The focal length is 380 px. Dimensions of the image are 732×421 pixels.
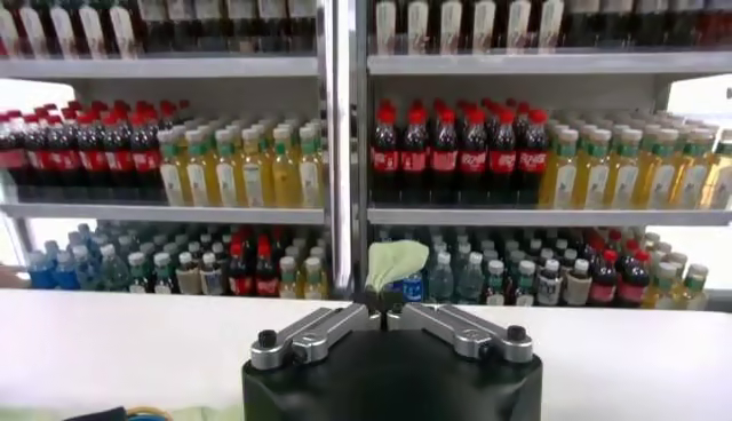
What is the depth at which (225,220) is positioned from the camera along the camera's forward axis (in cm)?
97.0

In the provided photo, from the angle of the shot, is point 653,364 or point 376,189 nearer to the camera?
point 653,364

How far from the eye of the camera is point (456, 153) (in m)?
0.922

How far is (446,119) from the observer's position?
35.38 inches

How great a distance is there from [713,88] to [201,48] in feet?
4.718

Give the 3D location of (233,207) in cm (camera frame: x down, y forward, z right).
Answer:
(-1.9, 97.8, -35.3)

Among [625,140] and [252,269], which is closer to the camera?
[625,140]

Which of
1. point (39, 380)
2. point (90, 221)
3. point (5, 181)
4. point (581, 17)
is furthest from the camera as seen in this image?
point (90, 221)

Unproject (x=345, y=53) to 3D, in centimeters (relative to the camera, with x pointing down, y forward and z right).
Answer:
(-32.1, 75.0, -4.9)

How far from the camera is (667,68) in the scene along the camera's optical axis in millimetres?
821

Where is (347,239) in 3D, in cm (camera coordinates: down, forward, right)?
(5.6, 86.7, -5.3)

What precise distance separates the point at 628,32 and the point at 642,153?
275 mm

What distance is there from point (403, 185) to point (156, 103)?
88.4cm

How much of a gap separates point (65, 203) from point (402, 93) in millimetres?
992

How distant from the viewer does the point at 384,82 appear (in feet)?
3.777

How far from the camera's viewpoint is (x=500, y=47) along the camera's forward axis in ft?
2.859

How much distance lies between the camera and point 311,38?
34.99 inches

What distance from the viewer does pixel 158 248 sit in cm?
113.9

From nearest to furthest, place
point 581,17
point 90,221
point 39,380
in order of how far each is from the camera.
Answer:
point 39,380
point 581,17
point 90,221

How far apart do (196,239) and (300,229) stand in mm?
324

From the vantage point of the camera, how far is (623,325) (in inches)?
15.47

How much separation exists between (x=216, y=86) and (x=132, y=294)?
928mm

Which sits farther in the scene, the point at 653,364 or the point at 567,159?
the point at 567,159
